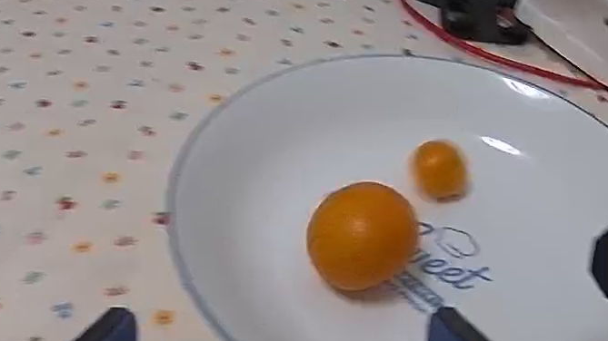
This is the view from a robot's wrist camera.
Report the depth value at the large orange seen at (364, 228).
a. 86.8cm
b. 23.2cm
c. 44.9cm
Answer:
b
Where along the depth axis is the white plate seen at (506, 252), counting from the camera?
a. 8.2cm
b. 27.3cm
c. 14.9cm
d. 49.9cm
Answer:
b
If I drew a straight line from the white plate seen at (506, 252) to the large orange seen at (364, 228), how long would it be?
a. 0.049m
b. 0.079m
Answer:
b
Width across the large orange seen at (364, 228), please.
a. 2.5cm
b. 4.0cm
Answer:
b
